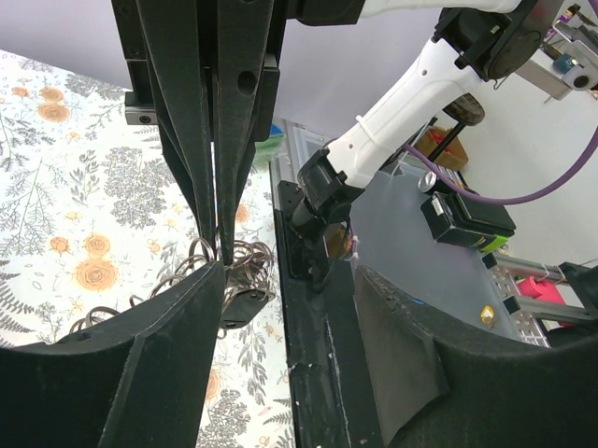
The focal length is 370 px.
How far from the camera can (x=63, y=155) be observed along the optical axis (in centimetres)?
49.6

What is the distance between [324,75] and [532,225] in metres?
2.032

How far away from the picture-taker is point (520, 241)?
7.304 feet

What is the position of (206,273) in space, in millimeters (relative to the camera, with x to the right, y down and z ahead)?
(-29, 16, 126)

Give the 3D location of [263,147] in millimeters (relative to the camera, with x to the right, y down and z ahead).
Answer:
(-50, -137, 634)

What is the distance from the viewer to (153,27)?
13.3cm

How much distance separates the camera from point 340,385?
0.469 meters

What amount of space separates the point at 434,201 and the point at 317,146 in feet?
0.913

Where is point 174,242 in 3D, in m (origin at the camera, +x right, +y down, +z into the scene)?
(-0.157, 0.020, 0.490)

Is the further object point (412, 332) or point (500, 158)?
point (500, 158)

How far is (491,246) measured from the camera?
0.809m

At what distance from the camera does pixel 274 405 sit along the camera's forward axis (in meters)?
0.418

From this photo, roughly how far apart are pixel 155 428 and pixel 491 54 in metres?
0.429

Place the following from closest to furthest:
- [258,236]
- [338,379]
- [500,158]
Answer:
[338,379] → [258,236] → [500,158]

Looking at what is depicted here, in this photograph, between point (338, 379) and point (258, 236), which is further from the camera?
point (258, 236)

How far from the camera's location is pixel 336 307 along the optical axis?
1.784ft

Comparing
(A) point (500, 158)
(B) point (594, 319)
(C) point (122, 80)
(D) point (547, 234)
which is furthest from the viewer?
(A) point (500, 158)

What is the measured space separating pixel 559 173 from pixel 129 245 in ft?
7.953

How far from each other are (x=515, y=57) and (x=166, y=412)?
452 mm

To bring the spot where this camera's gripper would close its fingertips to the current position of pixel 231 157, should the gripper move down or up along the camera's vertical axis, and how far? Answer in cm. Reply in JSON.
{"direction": "up", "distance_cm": 4.8}

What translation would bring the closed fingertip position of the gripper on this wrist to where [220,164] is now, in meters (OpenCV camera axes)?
(-0.029, -0.045, 0.007)

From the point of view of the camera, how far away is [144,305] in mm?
96

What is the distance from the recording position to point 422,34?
0.672 meters

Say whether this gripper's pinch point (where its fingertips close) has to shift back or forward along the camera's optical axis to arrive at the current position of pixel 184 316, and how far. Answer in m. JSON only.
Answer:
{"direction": "back", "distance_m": 0.052}

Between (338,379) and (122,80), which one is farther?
(122,80)

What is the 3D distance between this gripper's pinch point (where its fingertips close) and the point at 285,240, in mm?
427

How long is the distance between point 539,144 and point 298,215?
229.5 centimetres
